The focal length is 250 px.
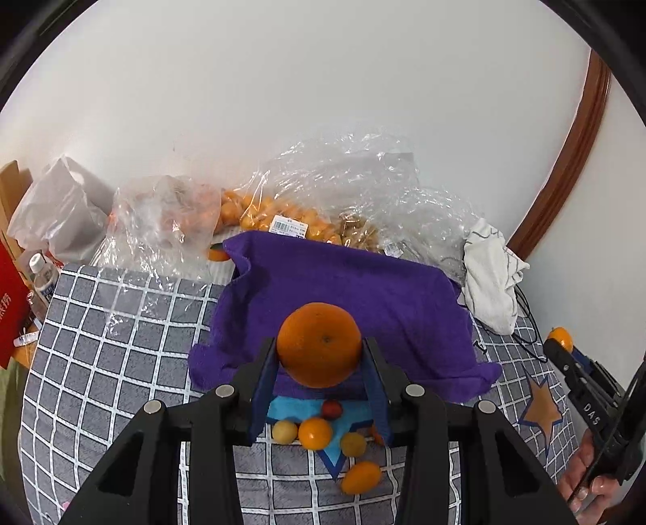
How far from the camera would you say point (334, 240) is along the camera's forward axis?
0.403m

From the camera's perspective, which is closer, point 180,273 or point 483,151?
point 180,273

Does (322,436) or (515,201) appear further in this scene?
(515,201)

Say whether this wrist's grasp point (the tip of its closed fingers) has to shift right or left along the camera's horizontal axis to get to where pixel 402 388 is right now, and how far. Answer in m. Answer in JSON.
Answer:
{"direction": "right", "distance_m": 0.029}

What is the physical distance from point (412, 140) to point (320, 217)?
0.231m

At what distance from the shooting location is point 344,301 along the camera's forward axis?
34.0 cm

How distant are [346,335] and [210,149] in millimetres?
423

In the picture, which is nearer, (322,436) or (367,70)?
(322,436)

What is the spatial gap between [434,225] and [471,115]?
0.814ft

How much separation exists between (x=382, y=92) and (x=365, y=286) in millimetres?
330

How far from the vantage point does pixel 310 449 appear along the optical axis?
197 millimetres

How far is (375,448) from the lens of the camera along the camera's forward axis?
0.218m

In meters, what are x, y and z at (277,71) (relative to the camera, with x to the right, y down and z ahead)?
(-0.067, -0.329, 0.284)

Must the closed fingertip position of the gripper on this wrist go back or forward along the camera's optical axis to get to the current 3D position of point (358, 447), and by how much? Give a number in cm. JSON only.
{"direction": "forward", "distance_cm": 7.1}

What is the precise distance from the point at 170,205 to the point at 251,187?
133 mm

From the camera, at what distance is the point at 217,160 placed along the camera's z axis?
15.27 inches

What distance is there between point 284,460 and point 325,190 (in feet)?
1.286

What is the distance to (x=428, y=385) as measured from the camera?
0.812 feet

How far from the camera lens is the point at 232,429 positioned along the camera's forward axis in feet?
0.206

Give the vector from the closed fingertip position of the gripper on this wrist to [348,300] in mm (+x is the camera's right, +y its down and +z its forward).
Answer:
(41, -7, 212)

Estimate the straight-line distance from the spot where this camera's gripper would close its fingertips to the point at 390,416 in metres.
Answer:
0.066

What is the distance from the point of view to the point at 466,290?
0.416 metres

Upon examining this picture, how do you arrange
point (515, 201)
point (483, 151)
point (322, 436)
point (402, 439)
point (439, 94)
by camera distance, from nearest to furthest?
point (402, 439) → point (322, 436) → point (439, 94) → point (483, 151) → point (515, 201)

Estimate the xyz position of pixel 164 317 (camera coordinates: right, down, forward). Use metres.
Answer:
(-0.186, 0.044, 0.254)

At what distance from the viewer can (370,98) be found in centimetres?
32.8

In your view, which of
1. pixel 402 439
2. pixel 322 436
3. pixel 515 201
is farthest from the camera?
pixel 515 201

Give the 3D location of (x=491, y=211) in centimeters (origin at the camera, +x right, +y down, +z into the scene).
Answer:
(43.9, -17.7, 50.4)
